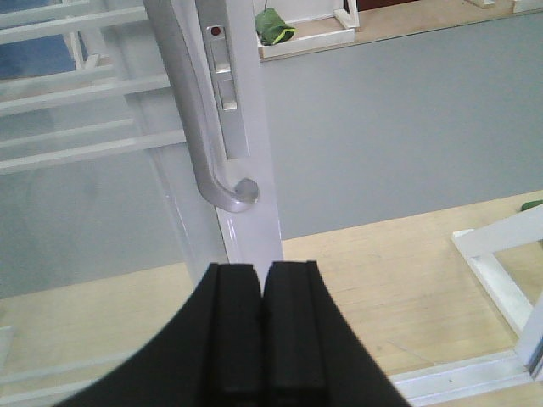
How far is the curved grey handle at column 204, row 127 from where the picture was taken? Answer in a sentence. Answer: From the viewpoint of this photo, the curved grey handle at column 204, row 127 is 0.38 m away.
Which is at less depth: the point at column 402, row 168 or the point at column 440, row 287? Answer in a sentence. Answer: Of the point at column 402, row 168 and the point at column 440, row 287, the camera is closer to the point at column 440, row 287.
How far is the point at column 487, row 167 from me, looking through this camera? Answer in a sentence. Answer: The distance from the camera to the point at column 487, row 167 is 1.62 m.
